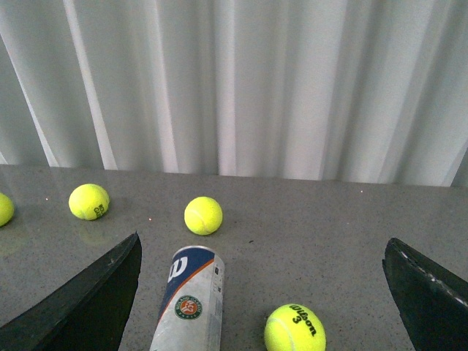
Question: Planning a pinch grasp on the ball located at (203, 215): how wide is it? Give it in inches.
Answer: roughly 2.7 in

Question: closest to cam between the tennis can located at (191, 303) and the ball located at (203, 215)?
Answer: the tennis can

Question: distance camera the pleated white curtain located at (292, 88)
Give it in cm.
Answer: roughly 61.7 cm

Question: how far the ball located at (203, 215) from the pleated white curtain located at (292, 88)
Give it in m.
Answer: roughly 0.332 m

